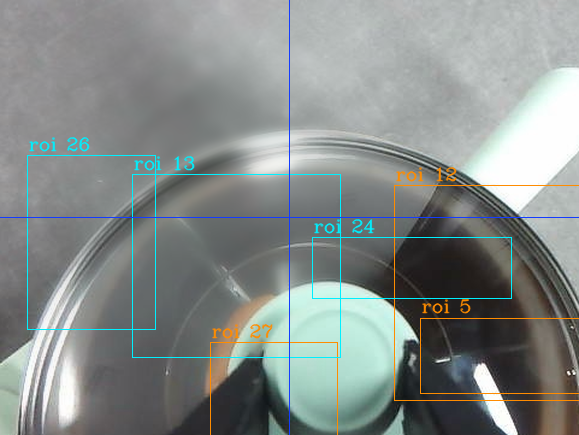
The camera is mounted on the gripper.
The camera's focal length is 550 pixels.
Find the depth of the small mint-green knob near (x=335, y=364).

About 4.2 inches.

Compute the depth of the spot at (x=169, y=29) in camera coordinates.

About 14.2 inches.

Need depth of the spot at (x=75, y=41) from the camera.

About 14.0 inches.

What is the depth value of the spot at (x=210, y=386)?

About 6.7 inches.

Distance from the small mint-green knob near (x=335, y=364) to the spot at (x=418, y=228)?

About 3.1 inches.

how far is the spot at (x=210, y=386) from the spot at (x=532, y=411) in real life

About 3.8 inches.

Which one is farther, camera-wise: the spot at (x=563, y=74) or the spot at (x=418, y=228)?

The spot at (x=563, y=74).

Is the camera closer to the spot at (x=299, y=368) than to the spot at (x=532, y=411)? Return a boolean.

True

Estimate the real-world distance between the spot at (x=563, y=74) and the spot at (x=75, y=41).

About 11.2 inches.

